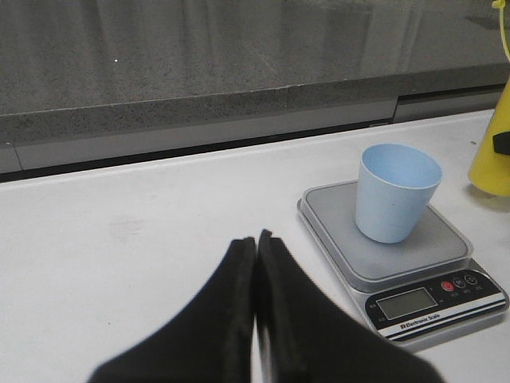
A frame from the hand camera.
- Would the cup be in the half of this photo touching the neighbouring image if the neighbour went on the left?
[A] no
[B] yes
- [A] no
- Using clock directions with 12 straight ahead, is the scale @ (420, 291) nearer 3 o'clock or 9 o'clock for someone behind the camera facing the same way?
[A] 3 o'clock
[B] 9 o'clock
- [A] 3 o'clock
